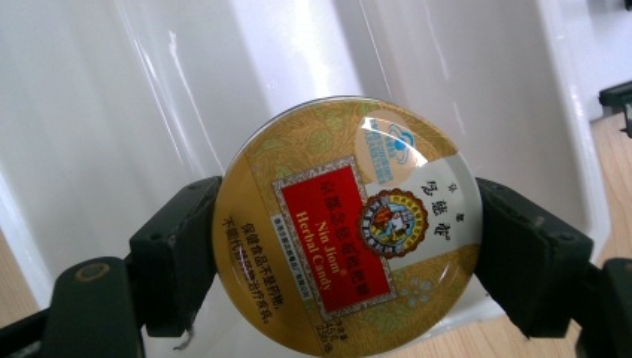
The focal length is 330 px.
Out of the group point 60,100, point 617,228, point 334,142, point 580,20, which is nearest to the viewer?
point 334,142

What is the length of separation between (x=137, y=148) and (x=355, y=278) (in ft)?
0.604

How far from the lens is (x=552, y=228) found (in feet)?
0.223

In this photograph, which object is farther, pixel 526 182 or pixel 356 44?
pixel 526 182

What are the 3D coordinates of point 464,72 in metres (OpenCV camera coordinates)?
(0.103, -0.073, 0.222)

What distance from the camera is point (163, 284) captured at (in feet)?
0.217

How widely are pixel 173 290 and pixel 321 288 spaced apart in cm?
3.4

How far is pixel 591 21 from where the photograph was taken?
0.222 m

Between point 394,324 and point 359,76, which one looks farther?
point 359,76

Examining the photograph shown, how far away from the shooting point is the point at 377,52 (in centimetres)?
21.6

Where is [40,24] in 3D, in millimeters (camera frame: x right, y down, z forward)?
(-168, -94, 197)

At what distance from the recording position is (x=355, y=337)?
0.273 ft

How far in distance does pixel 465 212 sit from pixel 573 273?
0.024 m

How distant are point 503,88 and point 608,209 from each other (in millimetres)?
127

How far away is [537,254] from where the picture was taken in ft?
0.220

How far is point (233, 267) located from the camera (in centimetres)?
8.0

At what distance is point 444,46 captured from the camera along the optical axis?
0.719ft

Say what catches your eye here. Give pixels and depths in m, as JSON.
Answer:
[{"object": "red label", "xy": [348, 231], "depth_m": 0.079}, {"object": "white bin", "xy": [187, 90], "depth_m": 0.209}]
